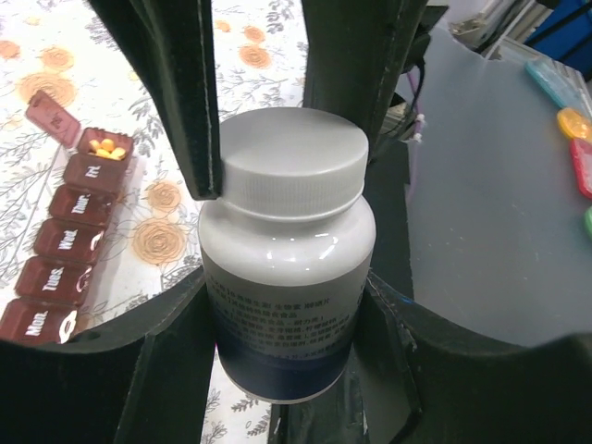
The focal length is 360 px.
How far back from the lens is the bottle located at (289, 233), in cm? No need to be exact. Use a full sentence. The camera is separated from the bottle located at (289, 233) by 8 centimeters.
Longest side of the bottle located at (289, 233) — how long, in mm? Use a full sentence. The physical length of the bottle located at (289, 233) comes to roughly 93 millimeters.
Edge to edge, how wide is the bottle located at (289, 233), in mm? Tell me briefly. Measured across, the bottle located at (289, 233) comes to 45 millimeters.
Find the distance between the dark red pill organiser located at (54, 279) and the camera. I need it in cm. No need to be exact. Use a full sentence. Looking through the camera, the dark red pill organiser located at (54, 279) is about 23 centimeters away.
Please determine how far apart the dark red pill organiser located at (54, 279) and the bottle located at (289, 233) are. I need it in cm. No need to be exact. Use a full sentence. The estimated distance from the bottle located at (289, 233) to the dark red pill organiser located at (54, 279) is 21 centimeters.
